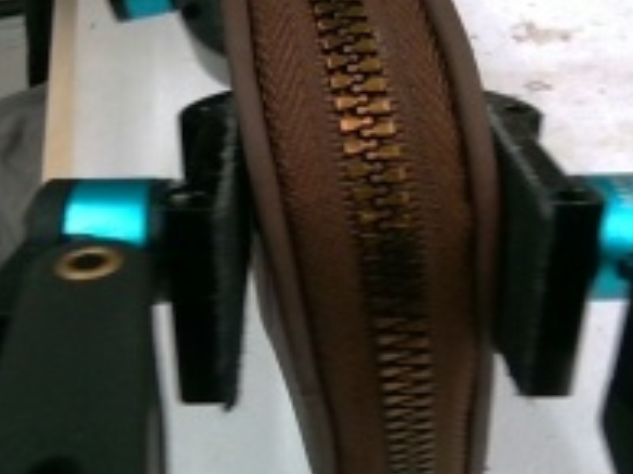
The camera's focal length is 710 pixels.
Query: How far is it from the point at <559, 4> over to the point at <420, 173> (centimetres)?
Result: ~22.1 cm.
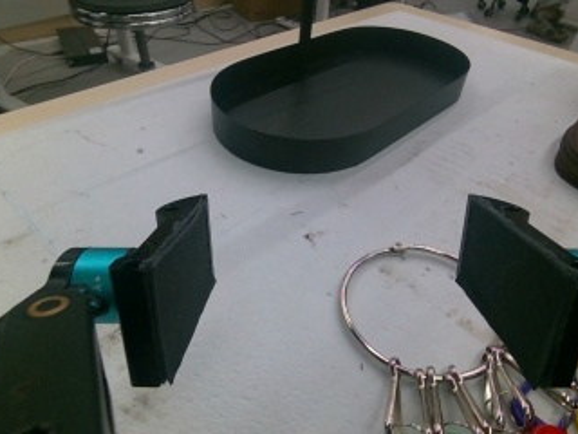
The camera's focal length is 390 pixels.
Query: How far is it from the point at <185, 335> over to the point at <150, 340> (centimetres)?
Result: ~1.3 cm.
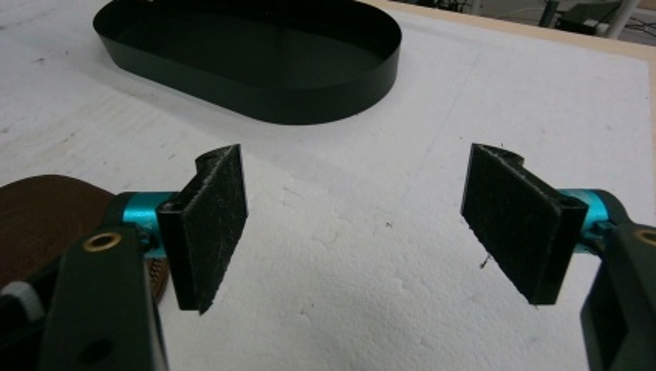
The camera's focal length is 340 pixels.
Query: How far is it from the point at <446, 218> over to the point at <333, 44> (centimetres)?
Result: ~21.0 cm.
